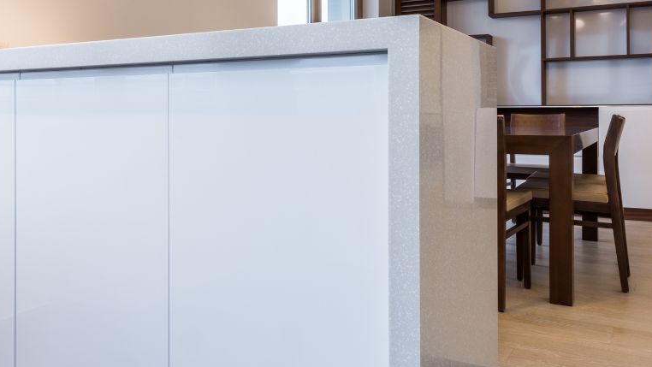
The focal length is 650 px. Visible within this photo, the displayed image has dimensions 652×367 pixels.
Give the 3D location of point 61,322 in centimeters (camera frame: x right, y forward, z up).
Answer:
(-64, 152, -33)

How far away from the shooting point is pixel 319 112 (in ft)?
3.84

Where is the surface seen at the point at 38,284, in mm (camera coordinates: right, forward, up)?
(-709, 1545, -250)

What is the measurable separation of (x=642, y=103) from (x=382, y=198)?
15.8 ft

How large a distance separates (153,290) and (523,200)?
1905 millimetres

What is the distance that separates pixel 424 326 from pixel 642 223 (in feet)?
14.5

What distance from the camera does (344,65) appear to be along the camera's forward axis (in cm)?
114

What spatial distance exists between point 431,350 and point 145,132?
71cm

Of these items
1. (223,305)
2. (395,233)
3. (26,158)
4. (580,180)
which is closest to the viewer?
(395,233)

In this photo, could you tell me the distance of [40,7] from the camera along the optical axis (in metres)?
2.30

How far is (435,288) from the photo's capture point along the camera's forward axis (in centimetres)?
118

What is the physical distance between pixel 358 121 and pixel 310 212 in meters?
0.19

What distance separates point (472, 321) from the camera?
4.74 feet

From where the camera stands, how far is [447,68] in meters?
1.23

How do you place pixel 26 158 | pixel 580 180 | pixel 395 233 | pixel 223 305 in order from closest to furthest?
pixel 395 233 → pixel 223 305 → pixel 26 158 → pixel 580 180

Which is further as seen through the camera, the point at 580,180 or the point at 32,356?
the point at 580,180

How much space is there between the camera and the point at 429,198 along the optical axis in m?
1.13

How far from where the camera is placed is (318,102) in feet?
3.83

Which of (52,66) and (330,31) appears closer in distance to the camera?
(330,31)

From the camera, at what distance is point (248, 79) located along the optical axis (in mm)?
1235

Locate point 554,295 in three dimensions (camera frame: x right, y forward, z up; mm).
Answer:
(902, 2868, -445)

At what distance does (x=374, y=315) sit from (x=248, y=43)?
0.53m

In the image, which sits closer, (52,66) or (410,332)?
(410,332)
